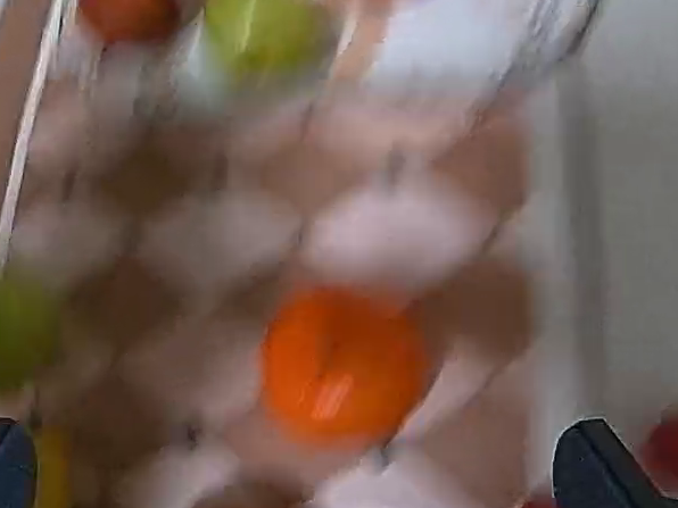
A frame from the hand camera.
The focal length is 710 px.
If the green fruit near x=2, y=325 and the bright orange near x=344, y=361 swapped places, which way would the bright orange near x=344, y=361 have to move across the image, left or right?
Left

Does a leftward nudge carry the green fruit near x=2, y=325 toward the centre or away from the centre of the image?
Away from the centre

